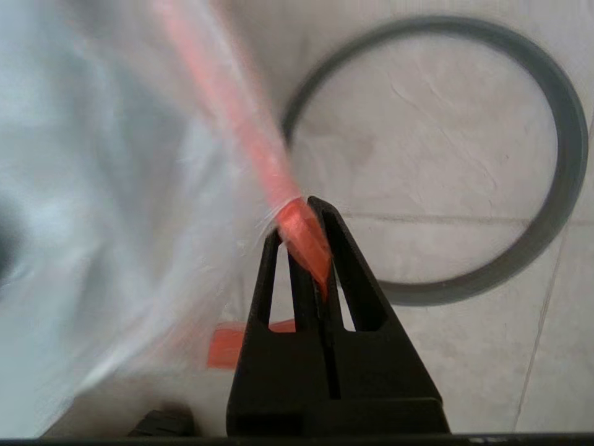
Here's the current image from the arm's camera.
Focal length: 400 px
Kindly provide the distance between point [382, 185] and point [408, 26]. Measure in cm. No need to be exact. Tell me briefly.
About 13 cm, straight-line.

Kindly provide the distance between point [330, 73] and point [551, 135]. Measure in cm. No need to be exact. Tell me briefly.
About 19 cm, straight-line.

Kindly provide the distance between point [515, 19] and point [591, 103]. Measure in cm. No need to be exact. Tell me briefly.
About 9 cm, straight-line.

How far away does point [472, 52] sit from the point where this was shot (cm)? No need to be exact. Tell me briefly.
Depth: 32 cm.

So how far away from us is point [515, 19] in this picture (cm)? No need to be exact. Tell me briefly.
Looks like 31 cm.

Depth reading at point [551, 135] (cm)? No need to be exact. Tell me briefly.
Around 34 cm.

What's the camera depth reading for point [382, 185] (cm)? No need to be exact. Tell me briefly.
I'd say 37 cm.

What's the distance from my viewpoint to point [330, 73] (cm)? No need to be exact. Tell me briefly.
34 cm.

